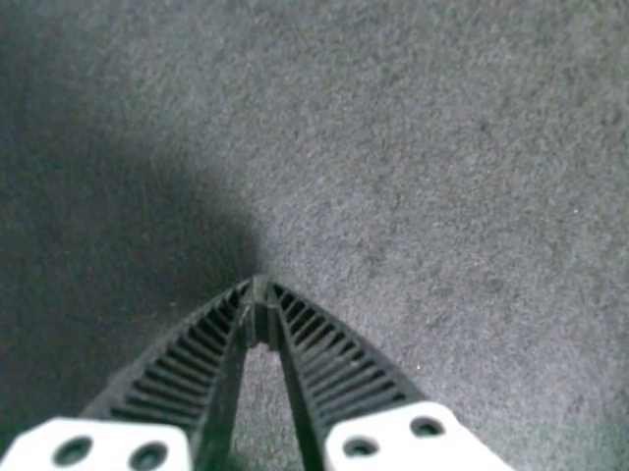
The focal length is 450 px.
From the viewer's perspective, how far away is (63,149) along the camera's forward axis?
123mm

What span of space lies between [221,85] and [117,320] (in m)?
0.072

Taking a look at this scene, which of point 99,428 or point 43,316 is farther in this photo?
point 43,316

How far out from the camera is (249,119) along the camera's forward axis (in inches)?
5.00

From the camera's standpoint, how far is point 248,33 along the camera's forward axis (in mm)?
126

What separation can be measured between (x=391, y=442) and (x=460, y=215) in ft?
0.258

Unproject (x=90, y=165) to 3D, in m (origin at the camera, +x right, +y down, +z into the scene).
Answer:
(-0.059, -0.017, 0.124)

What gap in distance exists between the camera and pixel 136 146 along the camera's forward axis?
125mm

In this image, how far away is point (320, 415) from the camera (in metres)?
0.082

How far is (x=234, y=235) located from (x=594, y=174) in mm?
110

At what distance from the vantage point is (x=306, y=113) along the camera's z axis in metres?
0.128

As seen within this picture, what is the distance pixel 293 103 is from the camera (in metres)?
0.128

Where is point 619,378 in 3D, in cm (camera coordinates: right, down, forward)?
(9.9, 4.7, 14.0)

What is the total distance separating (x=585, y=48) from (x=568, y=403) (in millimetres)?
109

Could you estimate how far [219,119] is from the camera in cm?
12.6

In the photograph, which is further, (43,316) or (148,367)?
(43,316)

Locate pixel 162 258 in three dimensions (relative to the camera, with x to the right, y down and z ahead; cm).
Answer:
(-4.0, 0.9, 12.7)

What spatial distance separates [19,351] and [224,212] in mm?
69

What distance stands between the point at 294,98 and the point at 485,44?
59 mm

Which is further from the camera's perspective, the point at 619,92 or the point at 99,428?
the point at 619,92

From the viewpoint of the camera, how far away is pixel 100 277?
4.94 inches
